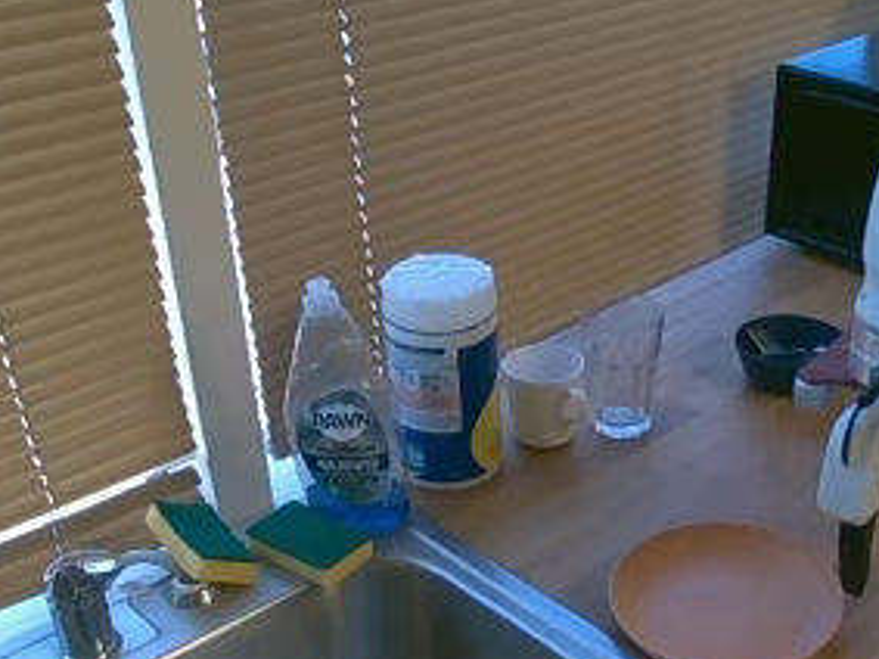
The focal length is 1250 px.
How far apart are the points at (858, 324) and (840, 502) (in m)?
0.12
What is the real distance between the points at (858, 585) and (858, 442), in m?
0.16
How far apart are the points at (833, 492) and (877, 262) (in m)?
0.16
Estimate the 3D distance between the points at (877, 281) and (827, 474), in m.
0.14
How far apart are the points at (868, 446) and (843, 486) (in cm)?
3.6
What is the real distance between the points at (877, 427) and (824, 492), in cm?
6.1
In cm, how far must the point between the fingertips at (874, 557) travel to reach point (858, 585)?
4.9
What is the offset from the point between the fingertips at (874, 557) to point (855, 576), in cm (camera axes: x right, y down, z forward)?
-2.6, 0.9, -4.4
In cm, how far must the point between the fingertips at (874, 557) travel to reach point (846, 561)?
5.9
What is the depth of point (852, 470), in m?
0.85
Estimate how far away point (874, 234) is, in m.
0.84
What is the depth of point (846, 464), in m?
0.85
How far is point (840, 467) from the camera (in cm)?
85.7
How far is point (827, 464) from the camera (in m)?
0.86
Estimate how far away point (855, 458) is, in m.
0.85
